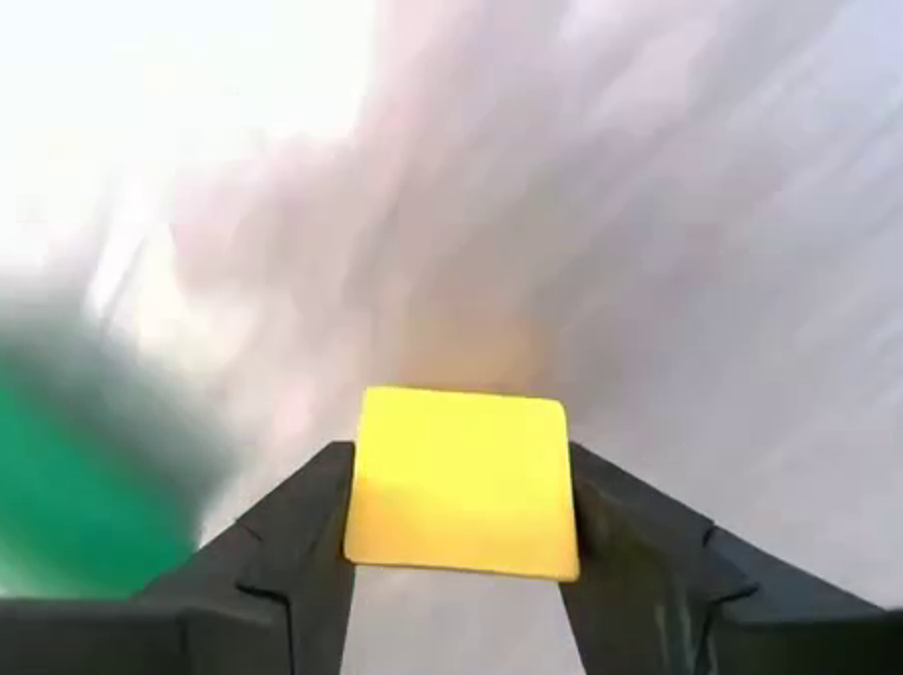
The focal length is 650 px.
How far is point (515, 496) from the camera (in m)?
0.09
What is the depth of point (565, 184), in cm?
9.6
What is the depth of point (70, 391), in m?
0.12
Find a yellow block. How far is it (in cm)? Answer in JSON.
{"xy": [461, 506], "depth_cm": 8.7}
